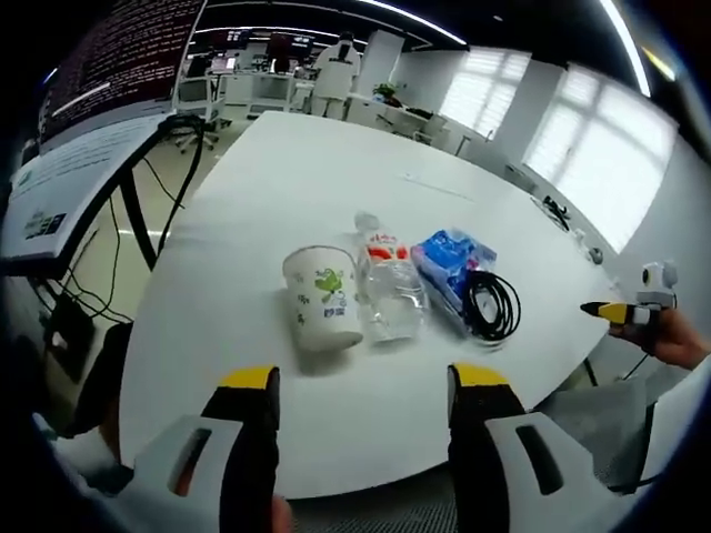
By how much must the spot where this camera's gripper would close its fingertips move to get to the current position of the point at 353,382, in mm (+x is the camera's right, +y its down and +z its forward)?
(-6, 56, 71)

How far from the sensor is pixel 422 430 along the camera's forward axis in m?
0.175

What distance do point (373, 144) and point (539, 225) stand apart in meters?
0.848

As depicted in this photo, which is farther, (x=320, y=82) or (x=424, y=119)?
(x=424, y=119)

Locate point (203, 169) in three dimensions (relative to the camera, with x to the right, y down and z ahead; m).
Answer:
(-1.468, -0.885, 1.664)

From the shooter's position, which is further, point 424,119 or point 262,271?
point 424,119

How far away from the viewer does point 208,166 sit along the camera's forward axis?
1.725 m

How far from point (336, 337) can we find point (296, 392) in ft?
0.206

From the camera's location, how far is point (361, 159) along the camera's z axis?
617 millimetres

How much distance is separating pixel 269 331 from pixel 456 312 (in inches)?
8.45

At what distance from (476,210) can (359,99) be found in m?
2.841

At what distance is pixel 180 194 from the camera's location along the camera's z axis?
0.197 metres

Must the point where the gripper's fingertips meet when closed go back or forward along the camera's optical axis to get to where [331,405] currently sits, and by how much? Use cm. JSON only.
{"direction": "forward", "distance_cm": 5.0}

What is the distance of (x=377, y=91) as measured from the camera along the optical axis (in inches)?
118.61

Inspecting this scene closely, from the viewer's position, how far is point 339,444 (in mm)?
150

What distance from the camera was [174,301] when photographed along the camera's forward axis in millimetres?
184

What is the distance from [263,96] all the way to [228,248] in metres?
2.454

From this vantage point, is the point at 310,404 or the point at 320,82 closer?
the point at 310,404

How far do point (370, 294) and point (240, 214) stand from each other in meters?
0.221

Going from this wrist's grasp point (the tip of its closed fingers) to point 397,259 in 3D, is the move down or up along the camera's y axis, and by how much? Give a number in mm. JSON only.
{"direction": "up", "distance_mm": 57}

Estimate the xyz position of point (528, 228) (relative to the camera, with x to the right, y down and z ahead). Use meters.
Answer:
(0.644, -0.146, 0.746)

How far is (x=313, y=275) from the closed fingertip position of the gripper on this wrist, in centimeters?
8.7

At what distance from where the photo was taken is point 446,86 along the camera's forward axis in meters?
3.606

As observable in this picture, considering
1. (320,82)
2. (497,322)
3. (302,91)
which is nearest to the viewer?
(497,322)

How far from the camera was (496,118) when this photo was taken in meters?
2.687

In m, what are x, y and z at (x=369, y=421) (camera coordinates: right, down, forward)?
(0.005, 0.135, 0.172)

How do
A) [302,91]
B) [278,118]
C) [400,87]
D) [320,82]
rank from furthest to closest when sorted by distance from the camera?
[400,87], [302,91], [320,82], [278,118]
